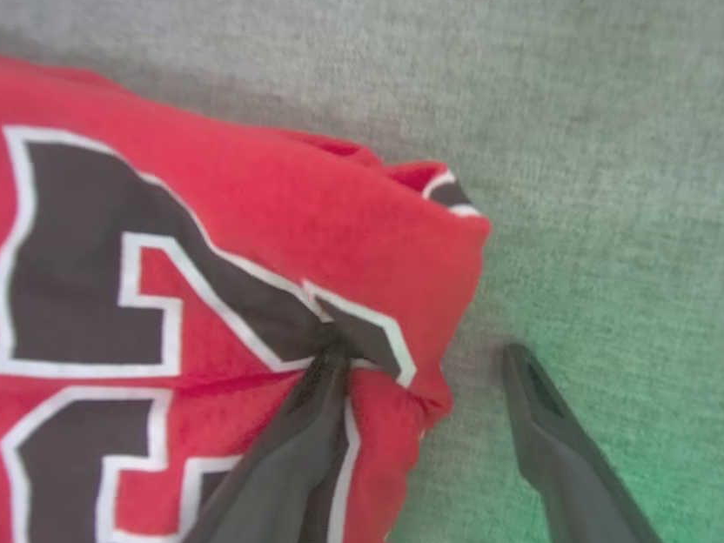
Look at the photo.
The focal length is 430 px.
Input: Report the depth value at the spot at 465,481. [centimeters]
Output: That's 9.3 centimeters.
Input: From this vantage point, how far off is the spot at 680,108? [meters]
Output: I'd say 0.080 meters.
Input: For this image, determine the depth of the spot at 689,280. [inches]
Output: Close to 3.1 inches.
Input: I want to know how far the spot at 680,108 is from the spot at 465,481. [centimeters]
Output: 9.2 centimeters or so.
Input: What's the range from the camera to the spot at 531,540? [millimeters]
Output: I'd say 90 millimeters.
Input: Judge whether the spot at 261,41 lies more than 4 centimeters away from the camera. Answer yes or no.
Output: yes
